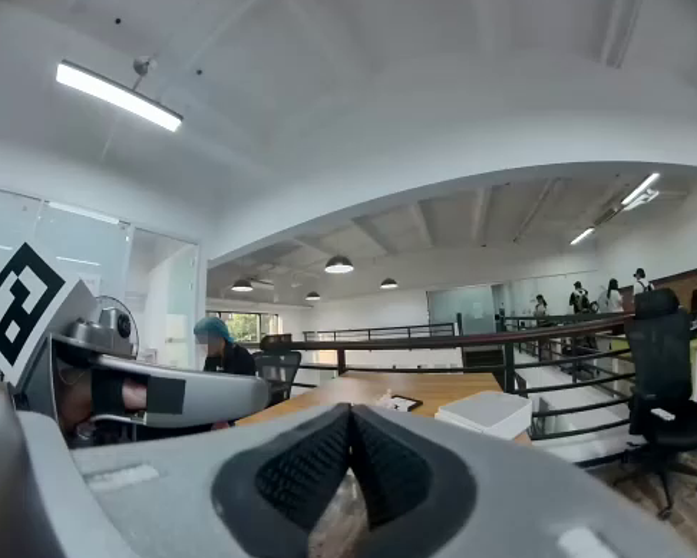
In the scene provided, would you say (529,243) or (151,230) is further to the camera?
(529,243)

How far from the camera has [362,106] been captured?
6.408ft

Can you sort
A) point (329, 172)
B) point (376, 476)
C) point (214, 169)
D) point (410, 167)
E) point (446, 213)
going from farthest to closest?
1. point (446, 213)
2. point (214, 169)
3. point (329, 172)
4. point (410, 167)
5. point (376, 476)

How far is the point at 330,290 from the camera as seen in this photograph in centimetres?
643.9

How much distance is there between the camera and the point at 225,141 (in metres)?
2.154

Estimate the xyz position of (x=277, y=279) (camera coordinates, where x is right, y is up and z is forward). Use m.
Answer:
(-2.046, 0.017, 6.080)

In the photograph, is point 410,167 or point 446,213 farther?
point 446,213

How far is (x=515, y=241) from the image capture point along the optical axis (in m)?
4.847

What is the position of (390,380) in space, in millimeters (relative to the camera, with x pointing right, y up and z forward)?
(266, -632, 1248)

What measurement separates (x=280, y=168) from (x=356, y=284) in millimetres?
4244

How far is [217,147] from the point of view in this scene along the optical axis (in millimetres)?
2192

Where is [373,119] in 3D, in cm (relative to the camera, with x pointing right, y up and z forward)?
(25.7, 164.6, 198.5)

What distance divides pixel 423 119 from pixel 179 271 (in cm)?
351.5

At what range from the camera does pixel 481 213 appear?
407.2cm

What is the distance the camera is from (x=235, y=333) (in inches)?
218.17

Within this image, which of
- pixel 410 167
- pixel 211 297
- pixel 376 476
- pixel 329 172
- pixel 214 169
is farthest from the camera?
pixel 211 297

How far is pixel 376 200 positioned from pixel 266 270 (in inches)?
187.67

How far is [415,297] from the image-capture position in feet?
18.981

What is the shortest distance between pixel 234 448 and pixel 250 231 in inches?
113.57

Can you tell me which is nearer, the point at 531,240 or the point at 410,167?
the point at 410,167

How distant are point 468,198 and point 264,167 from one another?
11.739 feet

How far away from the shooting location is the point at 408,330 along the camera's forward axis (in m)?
5.789

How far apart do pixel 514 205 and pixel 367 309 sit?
4.416 m
